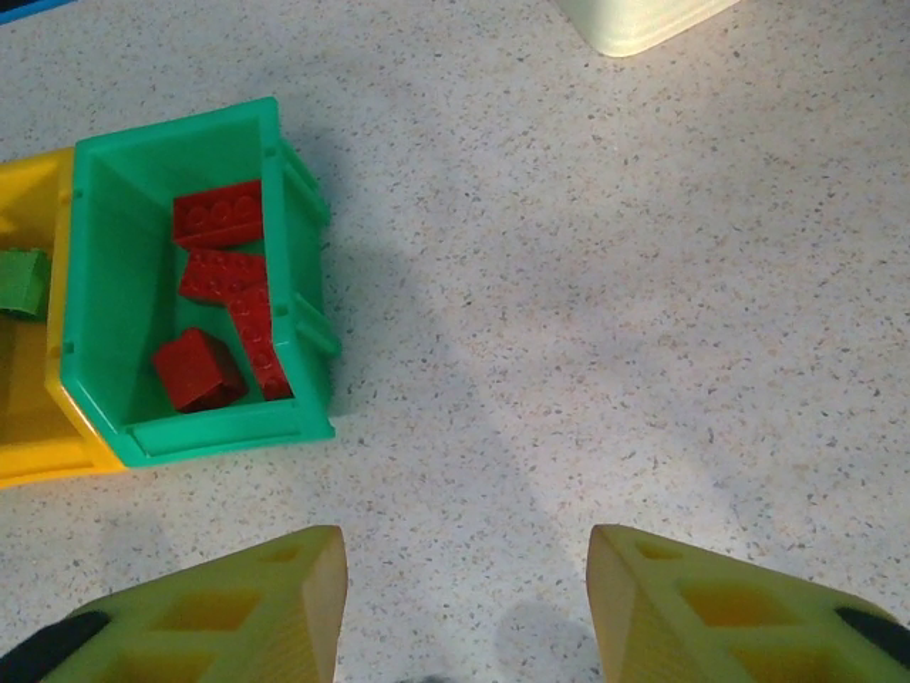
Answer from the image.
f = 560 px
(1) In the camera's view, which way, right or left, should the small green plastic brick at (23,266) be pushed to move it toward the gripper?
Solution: right
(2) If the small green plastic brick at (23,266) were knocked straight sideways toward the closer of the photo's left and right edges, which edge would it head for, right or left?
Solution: left
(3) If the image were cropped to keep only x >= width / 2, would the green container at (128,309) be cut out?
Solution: yes
